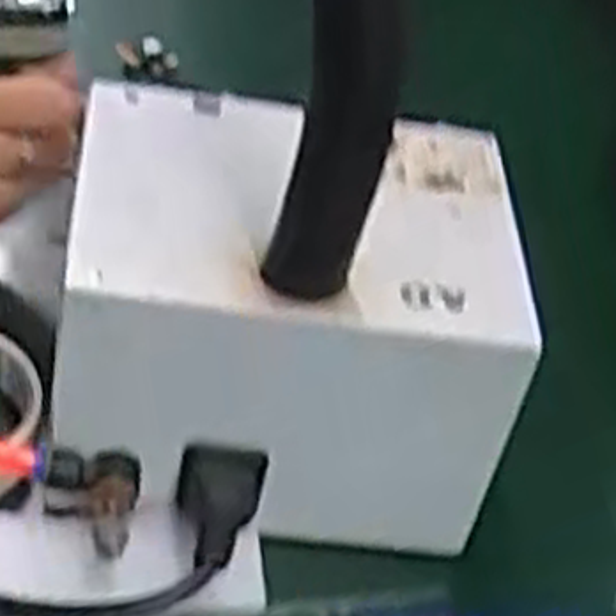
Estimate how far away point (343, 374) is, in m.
0.46
